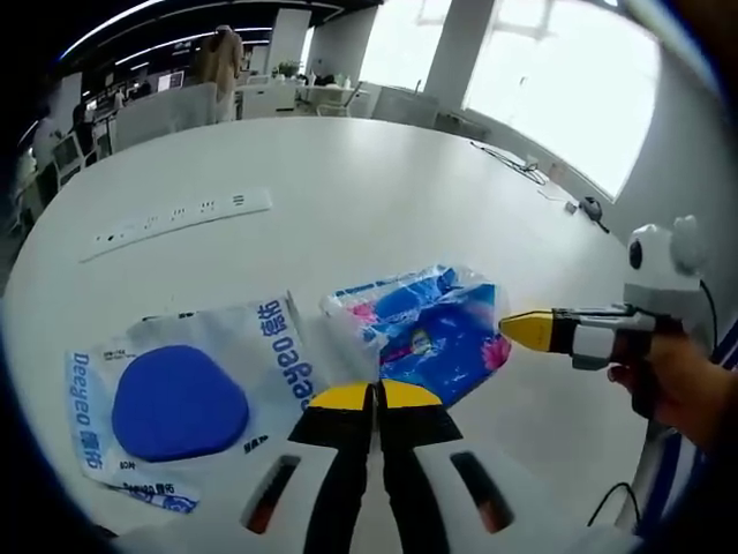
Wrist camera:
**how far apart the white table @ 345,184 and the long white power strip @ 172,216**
About 25.1 centimetres.

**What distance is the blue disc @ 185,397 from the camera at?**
About 9.7 centimetres.

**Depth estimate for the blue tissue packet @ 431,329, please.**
About 15.5 centimetres.

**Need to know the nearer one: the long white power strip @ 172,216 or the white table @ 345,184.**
The long white power strip.

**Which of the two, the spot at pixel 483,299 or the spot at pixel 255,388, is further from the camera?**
The spot at pixel 483,299.

